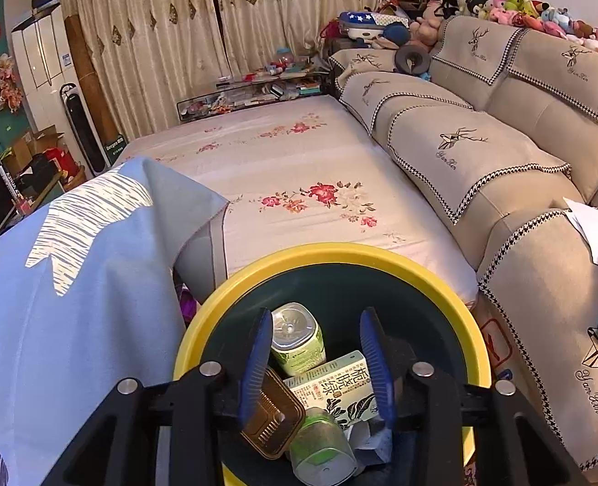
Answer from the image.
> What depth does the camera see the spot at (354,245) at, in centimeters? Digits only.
24.9
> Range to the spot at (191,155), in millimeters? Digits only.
1560
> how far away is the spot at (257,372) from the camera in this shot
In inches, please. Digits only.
3.5
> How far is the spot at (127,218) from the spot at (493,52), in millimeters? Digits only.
1681
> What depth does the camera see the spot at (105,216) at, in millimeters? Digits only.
254
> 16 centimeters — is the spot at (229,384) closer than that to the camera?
Yes
